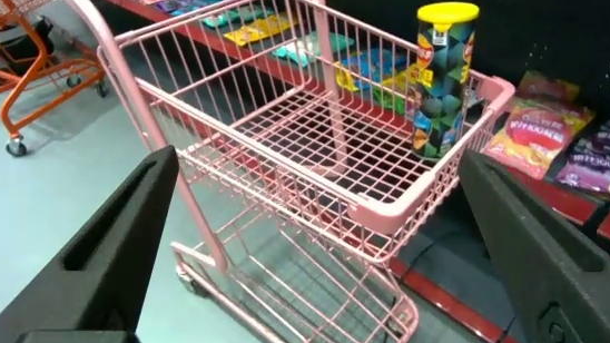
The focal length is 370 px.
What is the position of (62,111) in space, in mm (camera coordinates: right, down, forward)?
(-1251, -309, 1821)

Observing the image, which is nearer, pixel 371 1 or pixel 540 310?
pixel 540 310

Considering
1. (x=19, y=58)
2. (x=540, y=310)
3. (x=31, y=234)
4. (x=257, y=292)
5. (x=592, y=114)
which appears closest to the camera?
(x=540, y=310)

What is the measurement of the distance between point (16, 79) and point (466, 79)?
2047 mm

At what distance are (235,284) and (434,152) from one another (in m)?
0.719

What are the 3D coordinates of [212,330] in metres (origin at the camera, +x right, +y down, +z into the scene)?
(-0.245, 0.422, 0.943)

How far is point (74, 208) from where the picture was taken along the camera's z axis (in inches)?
53.41

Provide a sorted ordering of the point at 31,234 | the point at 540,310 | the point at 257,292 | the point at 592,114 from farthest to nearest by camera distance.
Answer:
the point at 31,234 > the point at 257,292 > the point at 592,114 > the point at 540,310

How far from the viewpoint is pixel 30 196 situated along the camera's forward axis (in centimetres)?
142.1

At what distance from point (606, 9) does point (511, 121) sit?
26.9 centimetres

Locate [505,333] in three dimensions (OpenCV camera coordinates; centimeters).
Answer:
(47.4, 38.1, 84.8)

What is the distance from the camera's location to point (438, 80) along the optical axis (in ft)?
1.519

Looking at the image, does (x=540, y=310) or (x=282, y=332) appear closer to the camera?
(x=540, y=310)

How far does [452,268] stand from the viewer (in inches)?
38.31

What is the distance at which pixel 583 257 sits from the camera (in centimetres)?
8.3

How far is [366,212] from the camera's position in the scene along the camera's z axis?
1.065 ft

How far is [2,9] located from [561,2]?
2.104 metres

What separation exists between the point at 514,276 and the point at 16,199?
5.910ft

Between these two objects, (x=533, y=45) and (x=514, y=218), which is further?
(x=533, y=45)

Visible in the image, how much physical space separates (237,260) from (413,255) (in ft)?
1.681

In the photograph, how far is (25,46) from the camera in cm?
195.4

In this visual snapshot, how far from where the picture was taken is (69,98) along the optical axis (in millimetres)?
1903

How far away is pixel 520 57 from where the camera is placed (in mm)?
840
